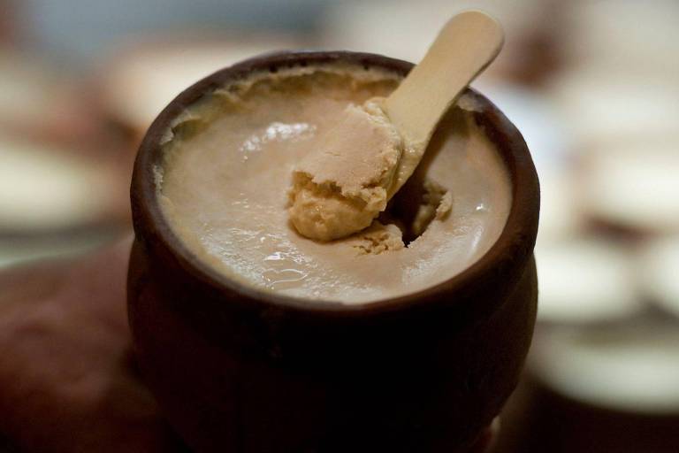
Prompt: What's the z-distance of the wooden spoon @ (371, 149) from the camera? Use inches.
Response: 9.3 inches.

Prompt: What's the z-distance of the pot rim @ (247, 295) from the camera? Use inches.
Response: 8.2 inches.

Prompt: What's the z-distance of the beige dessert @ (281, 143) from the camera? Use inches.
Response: 10.0 inches.

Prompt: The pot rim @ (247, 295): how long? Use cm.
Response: 7.6 centimetres.

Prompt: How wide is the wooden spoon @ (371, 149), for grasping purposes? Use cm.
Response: 1.7 centimetres.

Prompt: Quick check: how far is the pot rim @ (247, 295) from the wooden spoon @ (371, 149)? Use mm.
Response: 46 millimetres.

